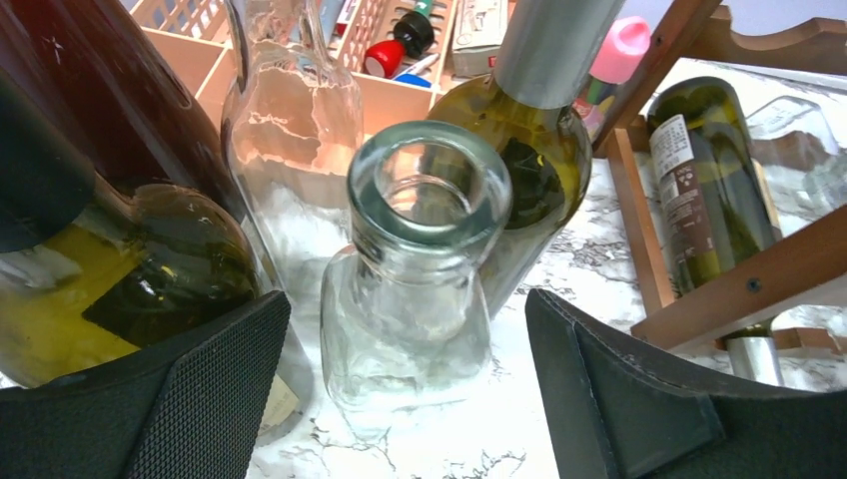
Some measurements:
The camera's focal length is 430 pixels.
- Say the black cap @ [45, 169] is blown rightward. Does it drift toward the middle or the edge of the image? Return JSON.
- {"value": "the middle"}
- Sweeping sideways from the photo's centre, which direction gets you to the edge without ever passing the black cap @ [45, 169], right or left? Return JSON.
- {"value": "right"}
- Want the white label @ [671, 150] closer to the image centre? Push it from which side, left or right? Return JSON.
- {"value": "right"}
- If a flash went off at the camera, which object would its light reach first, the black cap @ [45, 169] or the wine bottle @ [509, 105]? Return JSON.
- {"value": "the black cap"}
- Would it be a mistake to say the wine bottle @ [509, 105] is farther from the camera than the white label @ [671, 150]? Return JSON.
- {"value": "yes"}
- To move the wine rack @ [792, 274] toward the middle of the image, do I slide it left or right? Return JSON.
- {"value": "left"}
